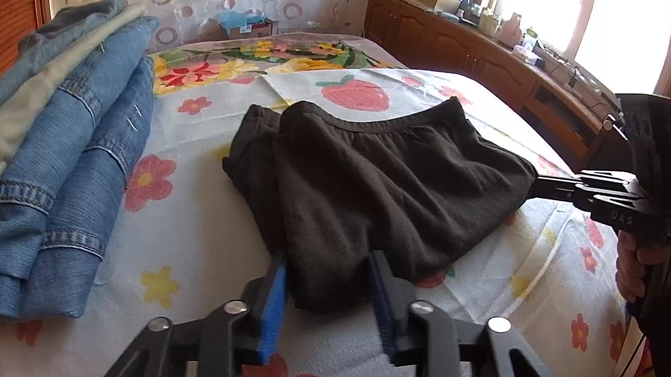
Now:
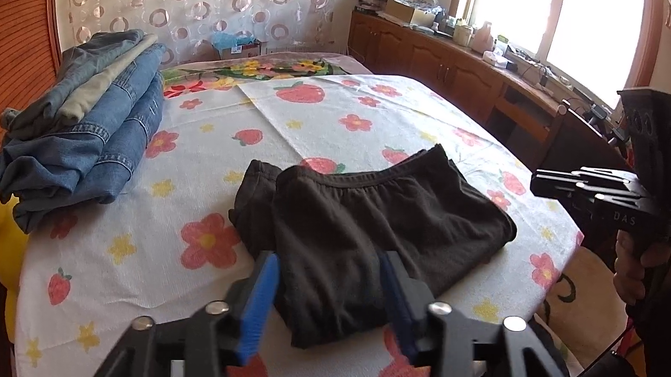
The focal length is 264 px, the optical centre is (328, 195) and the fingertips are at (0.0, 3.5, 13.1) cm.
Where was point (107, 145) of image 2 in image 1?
[52, 214]
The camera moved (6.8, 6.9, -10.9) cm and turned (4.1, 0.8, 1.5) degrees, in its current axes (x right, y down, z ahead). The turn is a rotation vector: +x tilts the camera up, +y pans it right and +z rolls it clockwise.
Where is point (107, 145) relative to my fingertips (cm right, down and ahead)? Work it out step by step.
Match in image 1: (52, 214)
Lens distortion: too large to triangulate
Estimated depth ~ 19.1 cm
Right of the camera ~ -22.1 cm
Down from the camera ~ -5.0 cm
Offset = (right, down, depth) - fingertips = (-22.1, -5.0, 19.1) - (0.0, 3.5, 13.1) = (-22.1, -8.5, 6.0) cm
Would the fingertips close on that exact spot? no
